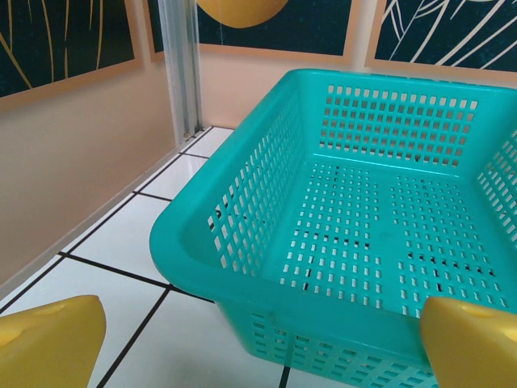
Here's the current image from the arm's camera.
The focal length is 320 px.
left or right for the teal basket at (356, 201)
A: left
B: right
B
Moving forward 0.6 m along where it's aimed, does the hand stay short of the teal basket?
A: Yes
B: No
B
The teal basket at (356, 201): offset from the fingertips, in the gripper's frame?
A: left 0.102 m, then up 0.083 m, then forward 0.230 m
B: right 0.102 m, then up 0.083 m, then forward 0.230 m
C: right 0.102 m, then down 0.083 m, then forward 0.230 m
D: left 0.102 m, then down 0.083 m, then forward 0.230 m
C
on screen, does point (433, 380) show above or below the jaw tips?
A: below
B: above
A
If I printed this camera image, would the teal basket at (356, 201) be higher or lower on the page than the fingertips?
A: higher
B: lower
A
